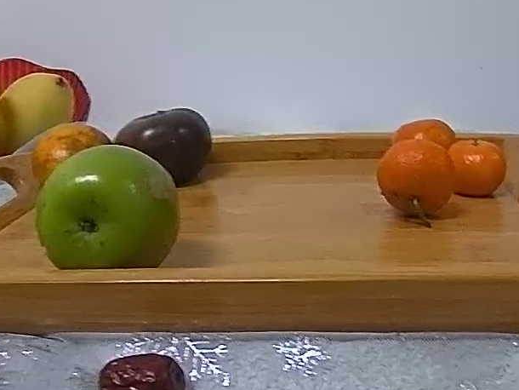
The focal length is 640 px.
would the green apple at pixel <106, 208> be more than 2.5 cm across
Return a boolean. true
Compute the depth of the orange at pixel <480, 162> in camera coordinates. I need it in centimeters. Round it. 33 cm
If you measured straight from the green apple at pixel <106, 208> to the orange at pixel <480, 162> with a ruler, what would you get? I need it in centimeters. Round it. 21 cm
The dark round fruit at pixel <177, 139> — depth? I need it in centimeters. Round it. 40 cm
